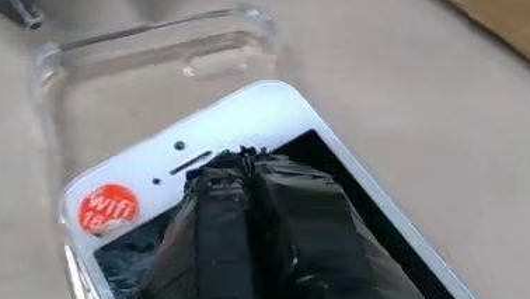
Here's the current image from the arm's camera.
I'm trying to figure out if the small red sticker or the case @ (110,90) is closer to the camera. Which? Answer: the small red sticker
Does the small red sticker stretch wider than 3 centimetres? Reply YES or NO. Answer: NO
